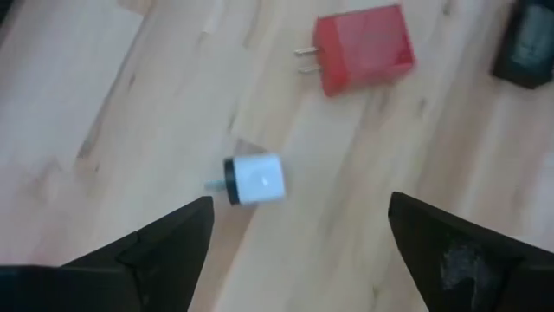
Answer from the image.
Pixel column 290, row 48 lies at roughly 19.8cm from the camera.
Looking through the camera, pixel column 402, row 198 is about 9.8cm away.
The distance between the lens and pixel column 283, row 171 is 19.1cm.
